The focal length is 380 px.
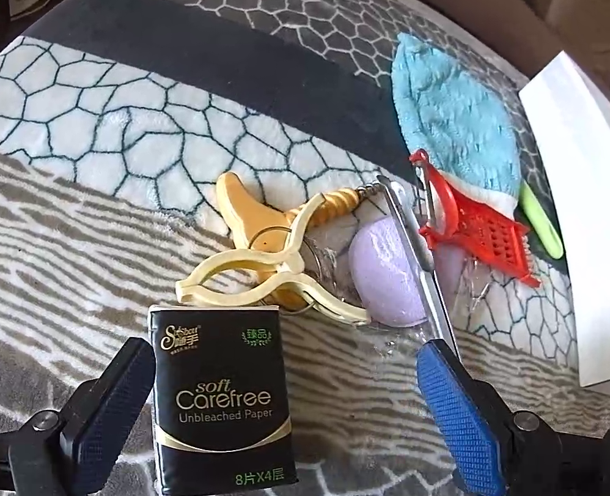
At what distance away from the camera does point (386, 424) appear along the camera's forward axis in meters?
0.177

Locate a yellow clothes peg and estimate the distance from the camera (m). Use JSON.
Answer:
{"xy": [263, 281], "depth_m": 0.168}

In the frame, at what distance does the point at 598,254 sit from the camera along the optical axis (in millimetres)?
270

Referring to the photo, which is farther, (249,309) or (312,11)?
(312,11)

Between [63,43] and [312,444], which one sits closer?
[312,444]

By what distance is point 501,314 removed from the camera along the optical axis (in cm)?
24.6

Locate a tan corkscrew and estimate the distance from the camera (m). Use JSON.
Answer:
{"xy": [263, 214], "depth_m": 0.182}

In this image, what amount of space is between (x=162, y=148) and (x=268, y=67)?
111mm

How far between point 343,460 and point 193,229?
0.134 meters

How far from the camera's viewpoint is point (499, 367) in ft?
0.740

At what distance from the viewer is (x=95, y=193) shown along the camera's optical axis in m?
0.164

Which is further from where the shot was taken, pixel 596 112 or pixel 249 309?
pixel 596 112

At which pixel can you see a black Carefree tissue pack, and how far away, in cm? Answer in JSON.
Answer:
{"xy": [220, 397], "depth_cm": 12.6}

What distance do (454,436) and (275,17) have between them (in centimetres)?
32.6

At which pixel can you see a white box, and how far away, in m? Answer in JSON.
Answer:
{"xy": [599, 238], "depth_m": 0.272}

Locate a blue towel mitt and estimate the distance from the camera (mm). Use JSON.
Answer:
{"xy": [459, 122], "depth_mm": 302}

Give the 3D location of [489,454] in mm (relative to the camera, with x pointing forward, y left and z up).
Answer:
(66, -40, -45)

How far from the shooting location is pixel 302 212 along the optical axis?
7.03 inches

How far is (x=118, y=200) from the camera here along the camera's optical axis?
0.167 metres

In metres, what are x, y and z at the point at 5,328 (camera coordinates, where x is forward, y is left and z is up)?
(0.121, 0.127, -0.036)

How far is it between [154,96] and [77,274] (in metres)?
0.117

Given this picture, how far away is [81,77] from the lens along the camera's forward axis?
0.185 meters
